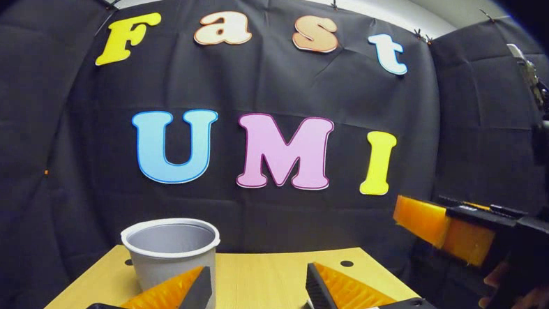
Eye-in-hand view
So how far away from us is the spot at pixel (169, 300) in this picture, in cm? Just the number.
8.3
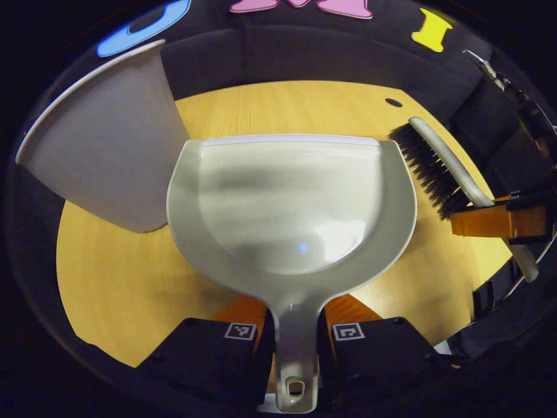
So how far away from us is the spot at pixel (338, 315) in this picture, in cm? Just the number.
8.5
